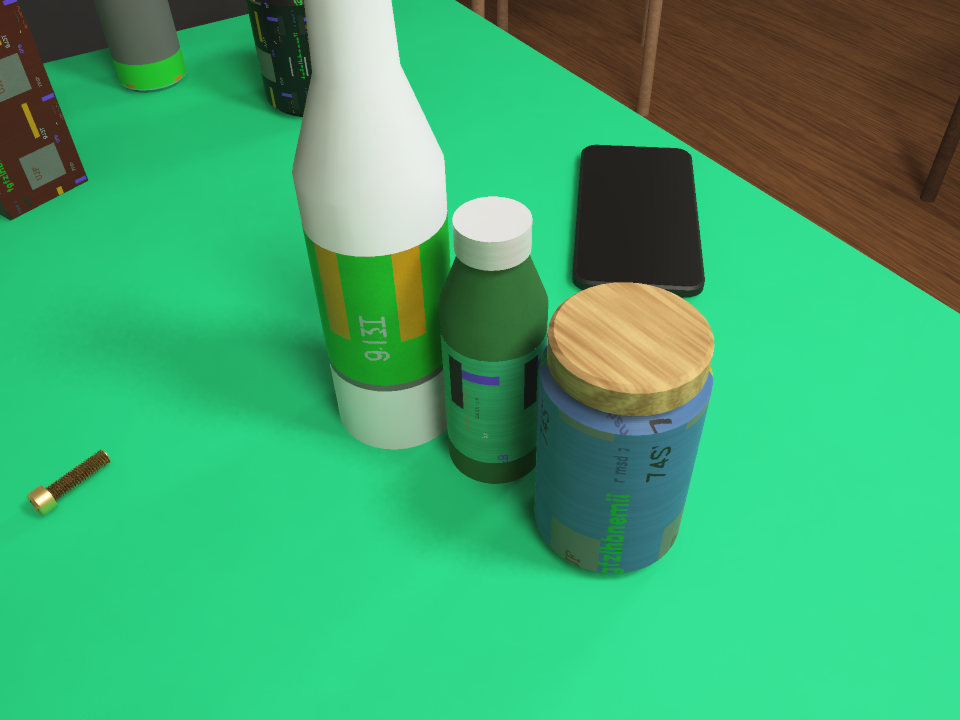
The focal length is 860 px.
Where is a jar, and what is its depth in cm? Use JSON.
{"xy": [619, 423], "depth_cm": 29.4}
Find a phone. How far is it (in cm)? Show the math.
Location: (638, 219)
Endpoints: (577, 215), (698, 224)
Apparent size = sqrt((698 - 577)^2 + (224 - 215)^2) = 121 px
True size ≈ 7.4 cm
Depth = focal length * true size / apparent size = 860 * 7.4 / 121 = 52.6 cm
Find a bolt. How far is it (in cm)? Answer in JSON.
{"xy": [66, 483], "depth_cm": 39.0}
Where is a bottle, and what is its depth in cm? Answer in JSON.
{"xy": [492, 341], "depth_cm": 33.4}
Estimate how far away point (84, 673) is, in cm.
33.3
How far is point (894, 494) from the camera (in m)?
0.386
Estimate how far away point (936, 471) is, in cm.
39.5
